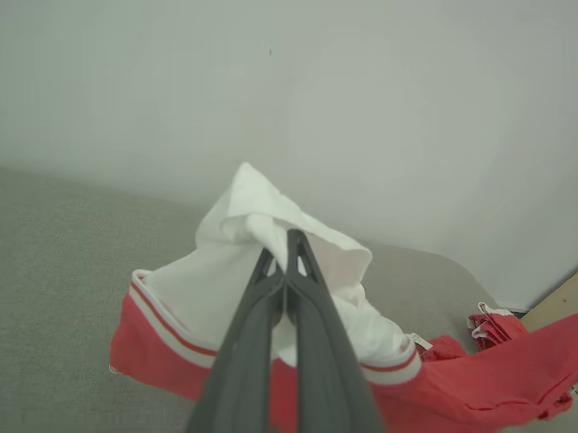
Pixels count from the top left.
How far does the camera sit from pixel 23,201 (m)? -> 0.331
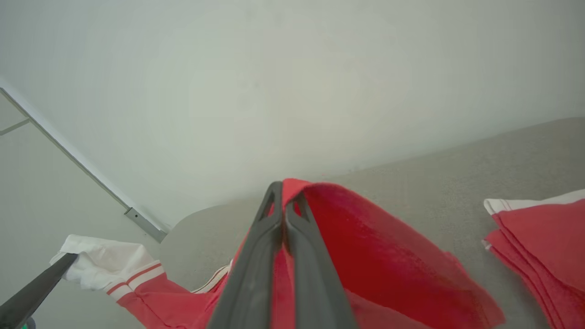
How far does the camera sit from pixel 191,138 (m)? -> 0.741
